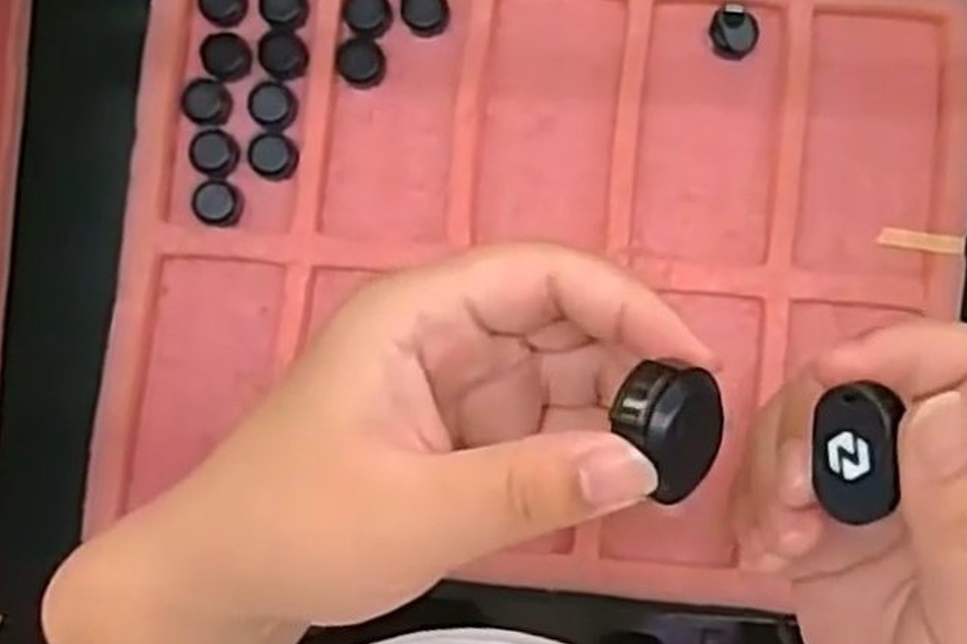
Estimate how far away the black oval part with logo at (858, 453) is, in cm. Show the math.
Edges: (861, 381), (851, 526)
Real size: about 3.0 cm
Size in pixels = sqrt((861 - 851)^2 + (526 - 381)^2) = 145 px
Focal length: about 1040 px
Distance = focal length * real size / size in pixels = 1040 * 3.0 / 145 = 21.5 cm
